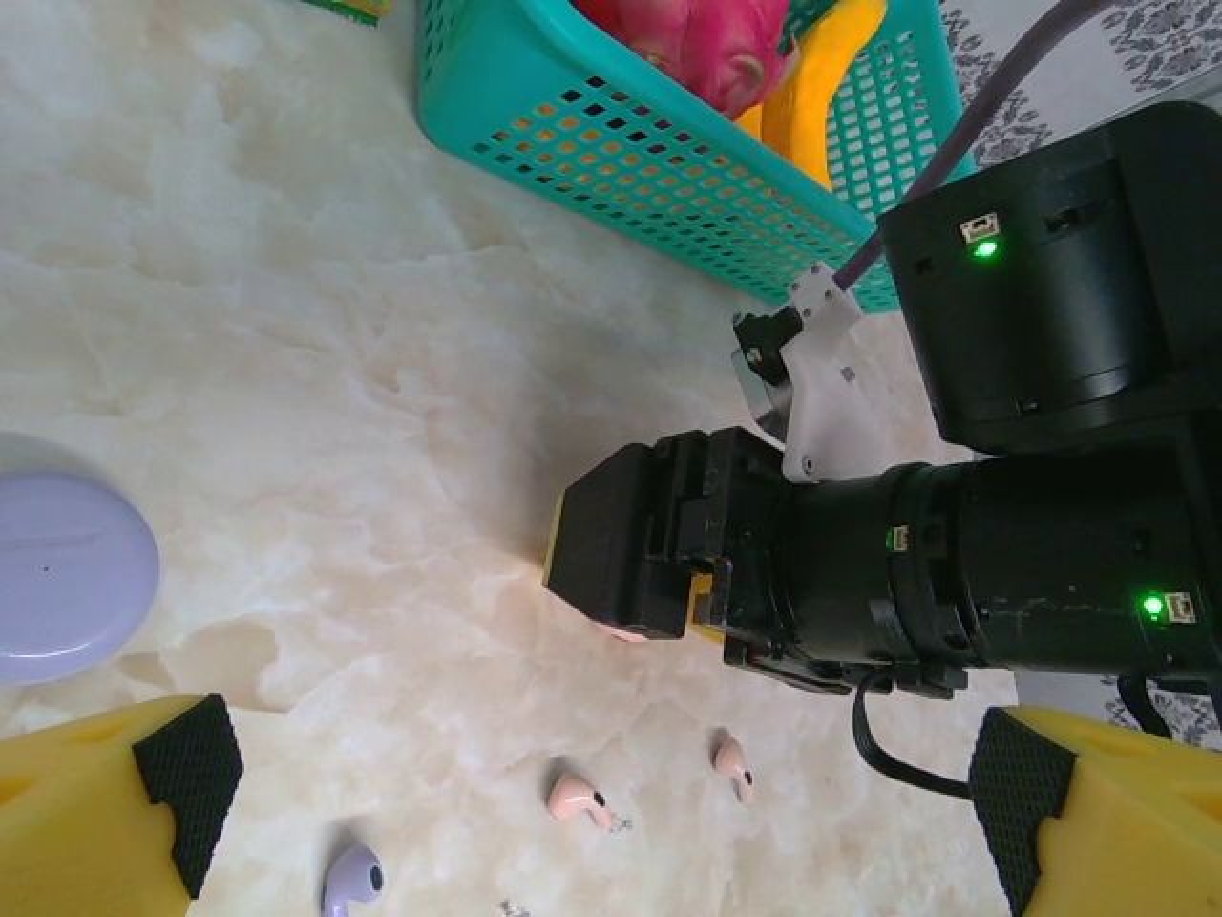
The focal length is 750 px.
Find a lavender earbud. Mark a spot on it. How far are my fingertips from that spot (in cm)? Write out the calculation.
Where the fingertips would meet: at (604, 739), depth ≈ 9.4 cm
Lavender earbud: at (350, 879), depth ≈ 20.7 cm
Forward = object depth - fingertip depth = 20.7 - 9.4 = 11.3 cm
Right of the fingertips ≈ -7.0 cm
Down from the fingertips ≈ 8.1 cm
Total distance = √(forward² + right² + down²) = √(11.3² + (-7.0)² + 8.1²) = 15.6 cm
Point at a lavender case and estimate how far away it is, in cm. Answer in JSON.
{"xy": [58, 574], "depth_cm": 17.0}
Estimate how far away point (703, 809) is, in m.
0.322
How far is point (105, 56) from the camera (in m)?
0.223
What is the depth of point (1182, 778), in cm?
7.3
